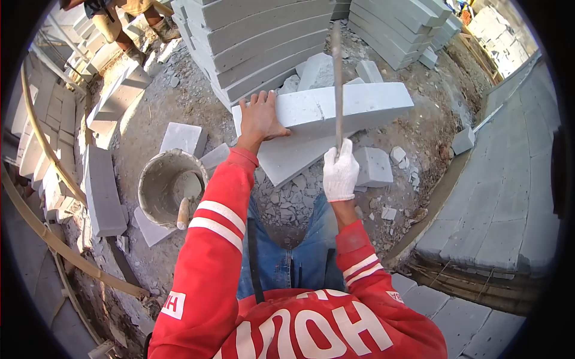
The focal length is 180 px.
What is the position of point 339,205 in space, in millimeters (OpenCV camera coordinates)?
(128, 76, 405)

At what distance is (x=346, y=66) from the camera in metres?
1.019

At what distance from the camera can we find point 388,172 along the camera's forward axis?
0.786 m

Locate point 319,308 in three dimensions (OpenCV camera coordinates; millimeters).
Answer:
(65, 247, 262)

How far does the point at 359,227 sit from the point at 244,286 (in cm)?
35.3

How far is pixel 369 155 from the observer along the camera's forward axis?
0.754 metres

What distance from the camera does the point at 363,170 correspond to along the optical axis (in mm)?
744

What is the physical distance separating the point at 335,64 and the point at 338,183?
0.870ft

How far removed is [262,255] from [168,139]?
686 millimetres

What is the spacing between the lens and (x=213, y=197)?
0.943 ft

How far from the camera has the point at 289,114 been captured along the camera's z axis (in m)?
0.474

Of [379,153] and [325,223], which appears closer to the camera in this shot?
[325,223]

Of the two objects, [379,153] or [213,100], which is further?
[213,100]

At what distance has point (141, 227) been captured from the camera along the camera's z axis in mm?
672

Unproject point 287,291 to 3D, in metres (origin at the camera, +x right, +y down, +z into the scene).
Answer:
(0.011, 0.342, 0.445)

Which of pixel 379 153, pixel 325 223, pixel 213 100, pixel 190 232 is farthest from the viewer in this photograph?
pixel 213 100

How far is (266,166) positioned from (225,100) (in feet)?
1.292

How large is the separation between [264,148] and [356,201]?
21.20 inches

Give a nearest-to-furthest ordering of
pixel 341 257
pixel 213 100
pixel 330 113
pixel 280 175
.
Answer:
pixel 341 257
pixel 330 113
pixel 280 175
pixel 213 100

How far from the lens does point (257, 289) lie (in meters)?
0.421

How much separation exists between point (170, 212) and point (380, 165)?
92.4cm

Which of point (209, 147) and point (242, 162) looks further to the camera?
point (209, 147)

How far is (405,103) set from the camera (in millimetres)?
491
